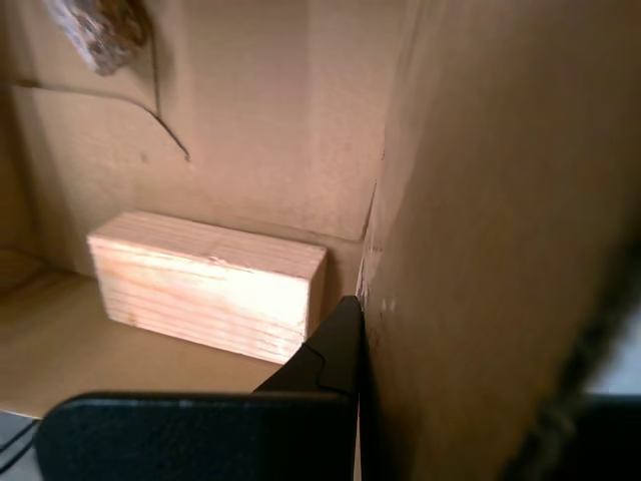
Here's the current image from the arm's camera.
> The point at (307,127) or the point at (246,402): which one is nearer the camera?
point at (246,402)
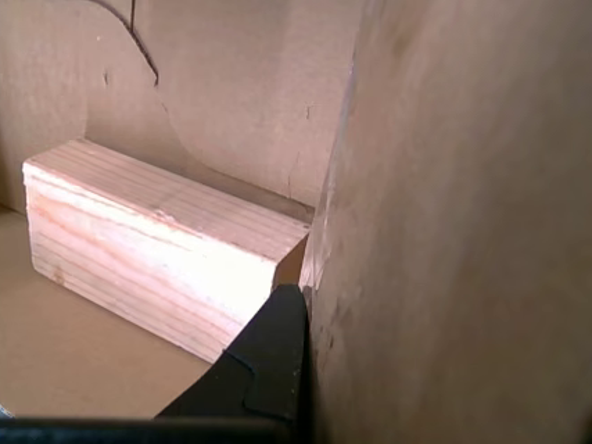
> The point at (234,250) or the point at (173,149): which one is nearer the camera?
point at (234,250)
